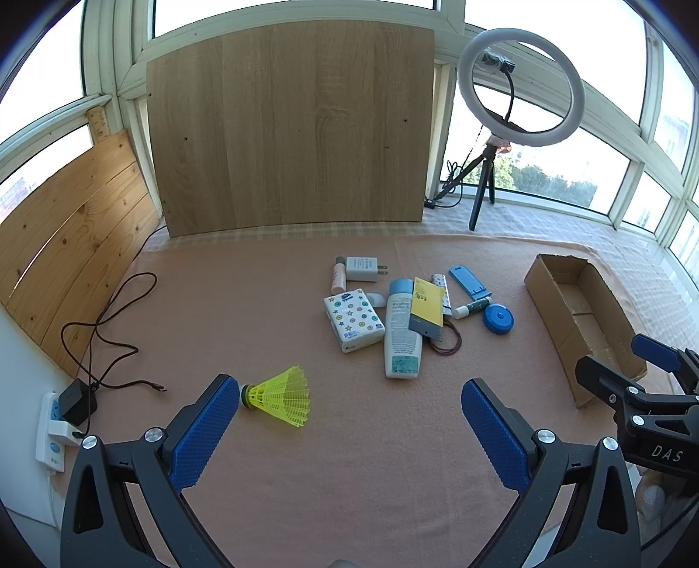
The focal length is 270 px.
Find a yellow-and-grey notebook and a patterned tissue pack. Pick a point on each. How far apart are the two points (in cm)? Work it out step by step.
Yellow-and-grey notebook: pixel (427, 308), depth ≈ 34.6 cm
Patterned tissue pack: pixel (352, 319), depth ≈ 32.3 cm
Offset across the image ≈ 9.9 cm
Depth offset = 34.6 − 32.3 = 2.3 cm
Total distance = √(offset across the image² + depth offset²) = √(9.9² + 2.3²) = 10.2 cm
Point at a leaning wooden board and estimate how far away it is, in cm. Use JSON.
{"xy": [288, 131], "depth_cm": 39.8}
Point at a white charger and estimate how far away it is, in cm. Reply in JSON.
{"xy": [362, 268], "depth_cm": 39.3}
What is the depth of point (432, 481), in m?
0.220
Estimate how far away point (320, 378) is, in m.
0.301
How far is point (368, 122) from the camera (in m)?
0.401
